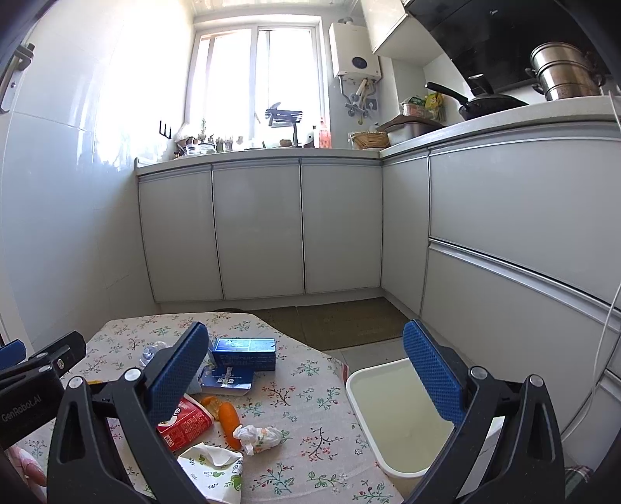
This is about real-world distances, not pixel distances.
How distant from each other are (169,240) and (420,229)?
42.80 inches

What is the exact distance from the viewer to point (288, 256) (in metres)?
1.104

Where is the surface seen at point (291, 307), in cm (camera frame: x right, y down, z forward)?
(-7.4, 25.6, 119.0)

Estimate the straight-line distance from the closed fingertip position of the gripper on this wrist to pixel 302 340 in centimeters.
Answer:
83.9

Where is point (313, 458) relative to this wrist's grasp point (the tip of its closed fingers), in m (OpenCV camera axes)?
(0.007, 0.204, 0.081)

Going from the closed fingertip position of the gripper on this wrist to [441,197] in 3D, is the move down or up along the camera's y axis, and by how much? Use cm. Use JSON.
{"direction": "up", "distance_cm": 22.9}

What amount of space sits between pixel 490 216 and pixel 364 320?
711mm

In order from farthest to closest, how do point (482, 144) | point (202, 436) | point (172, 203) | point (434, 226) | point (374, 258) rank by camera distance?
point (374, 258)
point (172, 203)
point (434, 226)
point (482, 144)
point (202, 436)

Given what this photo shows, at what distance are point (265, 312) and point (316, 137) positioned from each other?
120.5 cm

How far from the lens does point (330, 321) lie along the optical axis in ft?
3.427

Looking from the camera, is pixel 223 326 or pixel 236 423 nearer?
pixel 236 423

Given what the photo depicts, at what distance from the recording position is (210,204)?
99.7cm

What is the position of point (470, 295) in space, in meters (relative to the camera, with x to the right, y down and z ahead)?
(0.474, 0.112, 0.567)

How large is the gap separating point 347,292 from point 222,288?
620 mm

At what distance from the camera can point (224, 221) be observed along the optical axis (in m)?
1.025

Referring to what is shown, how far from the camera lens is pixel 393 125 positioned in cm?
84.7

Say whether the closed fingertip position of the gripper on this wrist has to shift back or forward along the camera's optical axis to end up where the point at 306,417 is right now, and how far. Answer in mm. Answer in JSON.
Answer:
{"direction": "forward", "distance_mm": 149}

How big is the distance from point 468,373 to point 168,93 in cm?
177.8

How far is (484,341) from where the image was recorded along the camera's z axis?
0.494 m

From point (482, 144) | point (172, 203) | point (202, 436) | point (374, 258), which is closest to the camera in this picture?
point (202, 436)

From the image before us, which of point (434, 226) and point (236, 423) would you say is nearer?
point (236, 423)

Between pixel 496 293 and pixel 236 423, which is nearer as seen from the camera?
pixel 236 423

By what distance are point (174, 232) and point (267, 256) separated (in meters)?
0.462

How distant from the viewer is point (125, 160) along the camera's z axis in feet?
2.558

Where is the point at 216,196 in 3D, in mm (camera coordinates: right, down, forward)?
(-397, -267, 994)

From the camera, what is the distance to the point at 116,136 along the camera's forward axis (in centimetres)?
67.7

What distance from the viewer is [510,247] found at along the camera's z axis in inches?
16.35
